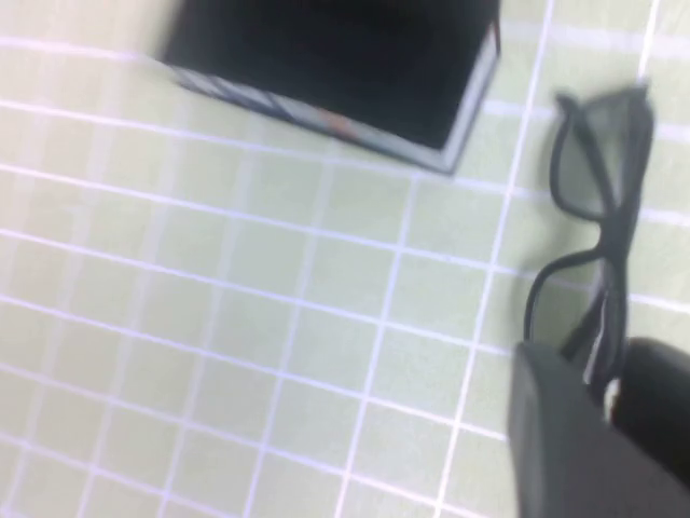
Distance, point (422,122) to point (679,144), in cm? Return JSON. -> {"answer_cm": 12.3}
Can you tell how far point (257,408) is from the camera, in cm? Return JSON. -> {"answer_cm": 35.9}
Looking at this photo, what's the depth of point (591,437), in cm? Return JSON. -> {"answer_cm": 8.4}
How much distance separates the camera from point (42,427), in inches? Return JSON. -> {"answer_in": 15.4}
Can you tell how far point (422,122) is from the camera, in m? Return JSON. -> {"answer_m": 0.316}
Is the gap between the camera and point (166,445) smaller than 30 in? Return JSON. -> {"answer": true}
